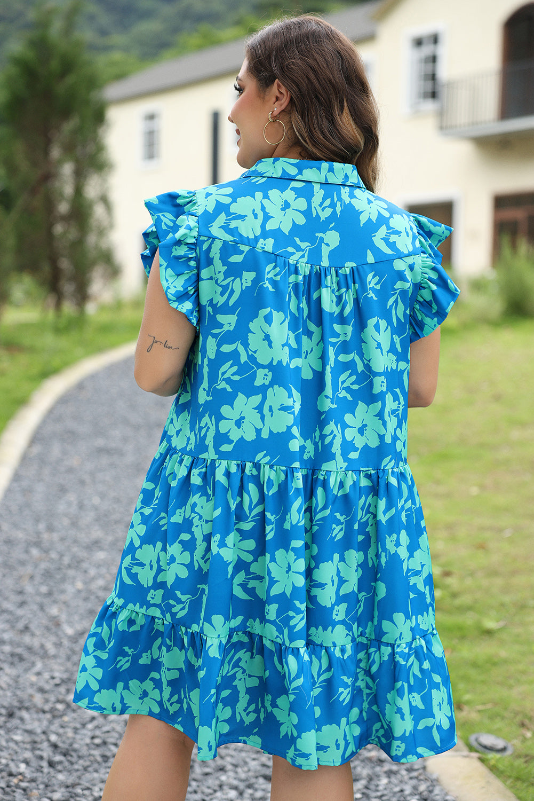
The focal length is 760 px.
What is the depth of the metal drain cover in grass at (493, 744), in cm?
226.6
